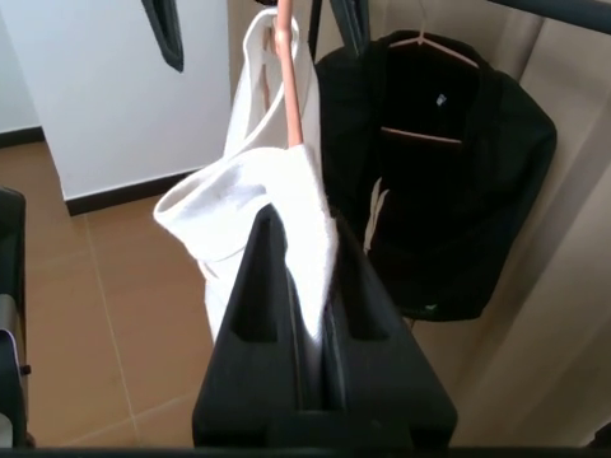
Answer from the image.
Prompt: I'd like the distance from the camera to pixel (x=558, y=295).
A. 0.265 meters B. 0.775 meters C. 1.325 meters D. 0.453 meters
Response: B

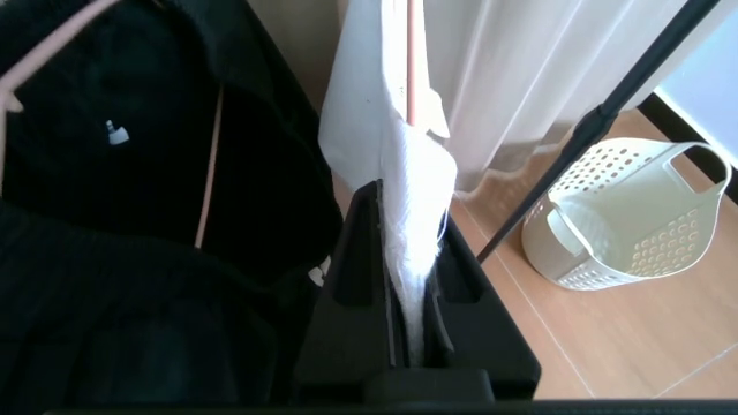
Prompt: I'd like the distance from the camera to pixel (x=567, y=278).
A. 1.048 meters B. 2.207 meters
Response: A

